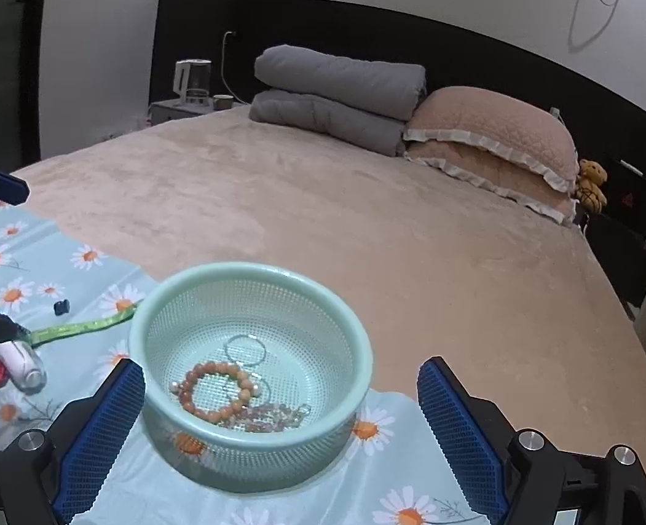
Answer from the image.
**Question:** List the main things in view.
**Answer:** Basket, bracelets, floral cloth, bed, pillows, folded grey bedding, teddy bear, clear jug, green strap, gripper fingers

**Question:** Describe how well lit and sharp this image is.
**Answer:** The scene is lit well enough to see clearly, though the image looks slightly soft.

**Question:** does the tan bedspread at <339, 221> sit closer to the lens than the green strap at <81, 329> does
**Answer:** no

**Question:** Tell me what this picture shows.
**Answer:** A gripper with two blue-padded fingers is in front of a mint green basket holding bracelets on a daisy-patterned cloth, with a large bed behind it.

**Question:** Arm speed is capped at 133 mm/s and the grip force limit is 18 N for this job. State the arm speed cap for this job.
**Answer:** The arm speed is capped at 133 mm/s.

